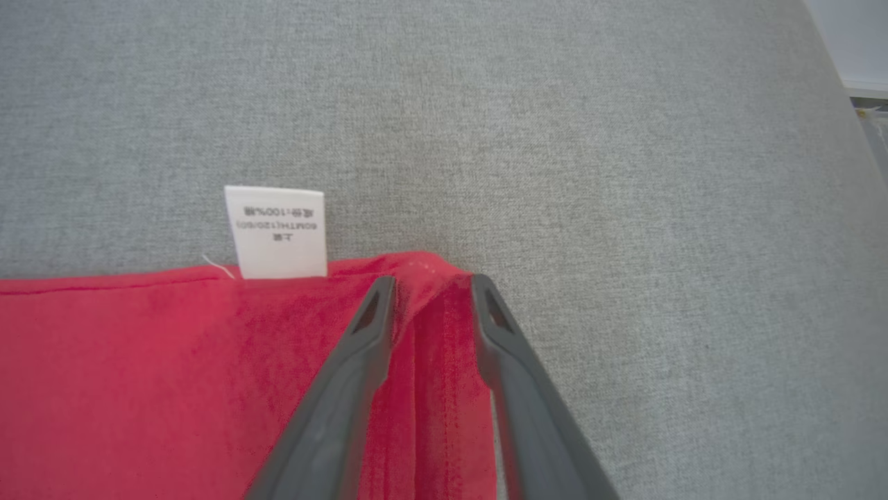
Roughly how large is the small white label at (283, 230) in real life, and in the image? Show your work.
Physical span: about 2.6 cm
Edge pixels: (232, 233), (324, 229)
Span in pixels = sqrt((324 - 232)^2 + (233 - 229)^2) = 92 px
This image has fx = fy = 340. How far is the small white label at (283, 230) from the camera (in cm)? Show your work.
Distance from the camera = focal length * physical span / span in pixels = 340 * 2.6 / 92 = 9.6 cm
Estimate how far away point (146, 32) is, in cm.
13.7
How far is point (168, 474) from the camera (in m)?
0.105
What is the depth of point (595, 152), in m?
0.149
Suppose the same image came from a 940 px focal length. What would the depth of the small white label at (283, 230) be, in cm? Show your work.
Distance from the camera = focal length * physical span / span in pixels = 940 * 2.6 / 92 = 26.6 cm
